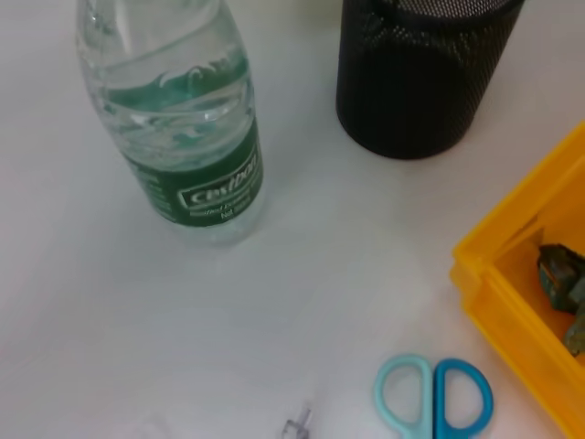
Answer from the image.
Depth of the spot at pixel <141, 172> from the viewer, in m?
0.228 meters
Depth of the spot at pixel <235, 390> from the viewer, in m?
0.261 meters
Depth of the spot at pixel <416, 40> from the viewer, in m?
0.235 meters
Depth of the spot at pixel <514, 331> from the viewer, in m?
0.224 meters
Depth of the spot at pixel <278, 60> from the viewer, in m?
0.345 meters
